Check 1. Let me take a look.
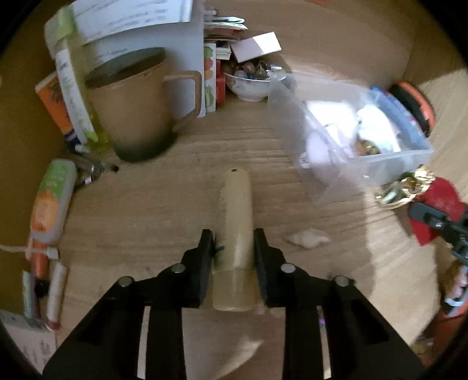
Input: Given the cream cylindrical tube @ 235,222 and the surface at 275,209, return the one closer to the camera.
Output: cream cylindrical tube @ 235,222
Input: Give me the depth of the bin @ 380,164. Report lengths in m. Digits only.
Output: 0.122
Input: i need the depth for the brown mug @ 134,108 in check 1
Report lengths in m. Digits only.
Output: 0.132
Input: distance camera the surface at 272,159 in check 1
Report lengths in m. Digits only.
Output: 0.201
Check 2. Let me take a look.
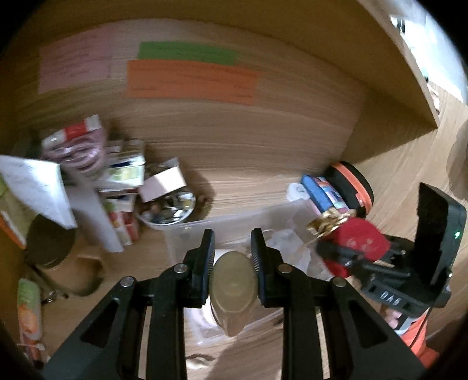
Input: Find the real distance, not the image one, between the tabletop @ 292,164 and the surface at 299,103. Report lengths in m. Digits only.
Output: 0.151
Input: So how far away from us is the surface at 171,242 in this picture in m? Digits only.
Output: 0.215
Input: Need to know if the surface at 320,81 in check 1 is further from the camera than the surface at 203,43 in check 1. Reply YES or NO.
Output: YES
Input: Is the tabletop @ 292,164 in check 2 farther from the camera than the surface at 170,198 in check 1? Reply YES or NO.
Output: YES
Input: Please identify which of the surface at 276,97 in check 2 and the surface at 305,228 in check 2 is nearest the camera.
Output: surface at 276,97 in check 2
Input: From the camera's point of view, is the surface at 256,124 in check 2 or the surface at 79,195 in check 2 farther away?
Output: surface at 256,124 in check 2
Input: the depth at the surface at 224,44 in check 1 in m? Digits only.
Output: 0.177
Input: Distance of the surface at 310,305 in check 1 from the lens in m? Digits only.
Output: 0.054
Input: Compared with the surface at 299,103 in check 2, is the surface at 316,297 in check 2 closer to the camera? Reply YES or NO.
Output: YES
